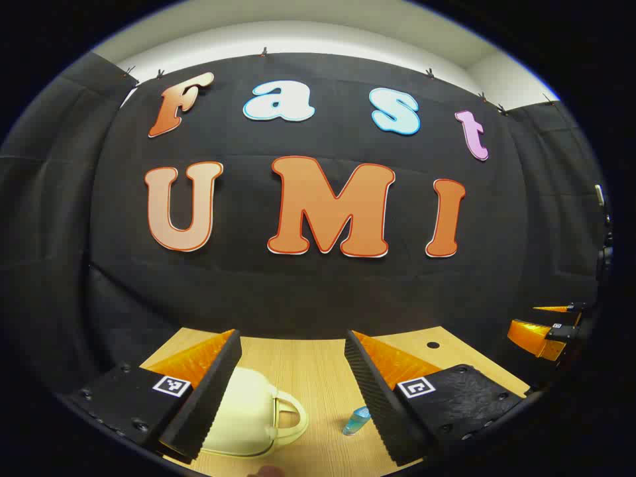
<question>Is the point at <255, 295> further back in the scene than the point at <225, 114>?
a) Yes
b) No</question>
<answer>a) Yes</answer>
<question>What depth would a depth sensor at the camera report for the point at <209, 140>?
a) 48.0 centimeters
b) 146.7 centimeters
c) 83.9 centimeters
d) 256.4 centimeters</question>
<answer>a) 48.0 centimeters</answer>
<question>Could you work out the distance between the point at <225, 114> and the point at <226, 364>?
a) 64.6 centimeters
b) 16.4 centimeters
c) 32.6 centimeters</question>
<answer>a) 64.6 centimeters</answer>
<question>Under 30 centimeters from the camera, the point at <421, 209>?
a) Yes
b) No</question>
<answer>b) No</answer>
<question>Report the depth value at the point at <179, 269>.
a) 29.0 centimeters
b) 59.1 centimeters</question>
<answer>b) 59.1 centimeters</answer>
